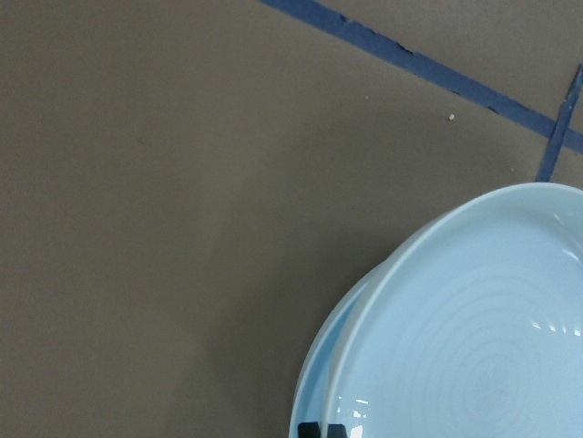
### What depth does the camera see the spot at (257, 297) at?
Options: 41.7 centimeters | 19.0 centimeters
19.0 centimeters

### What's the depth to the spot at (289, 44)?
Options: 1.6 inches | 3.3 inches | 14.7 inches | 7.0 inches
7.0 inches

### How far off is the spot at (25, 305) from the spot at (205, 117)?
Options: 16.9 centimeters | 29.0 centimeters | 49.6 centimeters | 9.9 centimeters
9.9 centimeters

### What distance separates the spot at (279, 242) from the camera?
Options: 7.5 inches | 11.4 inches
7.5 inches

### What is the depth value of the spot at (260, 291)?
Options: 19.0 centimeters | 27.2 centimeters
19.0 centimeters

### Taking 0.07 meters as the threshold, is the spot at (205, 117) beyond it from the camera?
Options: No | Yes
Yes

